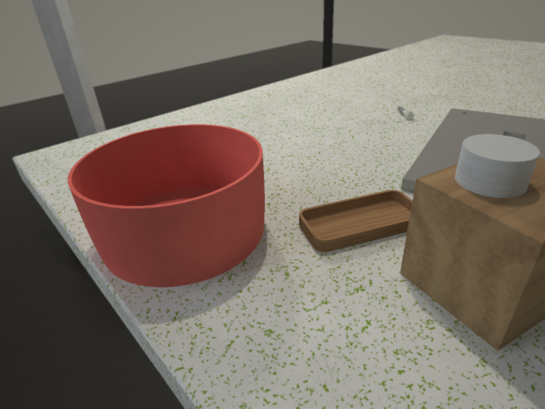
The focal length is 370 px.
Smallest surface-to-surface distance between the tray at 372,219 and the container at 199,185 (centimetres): 2.5 centimeters
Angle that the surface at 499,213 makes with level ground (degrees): 0°
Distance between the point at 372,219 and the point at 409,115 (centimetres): 22.8 centimeters
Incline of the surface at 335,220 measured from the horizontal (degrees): 0°
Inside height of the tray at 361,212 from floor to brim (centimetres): 0.8 centimeters
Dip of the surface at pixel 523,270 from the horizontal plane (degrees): 90°
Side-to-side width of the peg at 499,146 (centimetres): 3.3 centimeters
